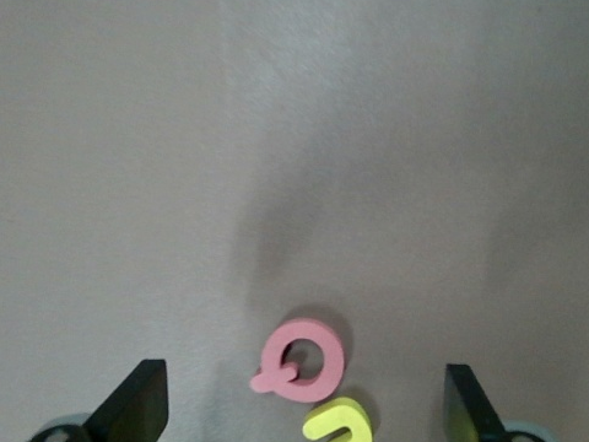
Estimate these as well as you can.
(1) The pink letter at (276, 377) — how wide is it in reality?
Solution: Something like 3.2 cm.
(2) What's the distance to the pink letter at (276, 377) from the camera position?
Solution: Roughly 18.6 cm from the viewpoint.
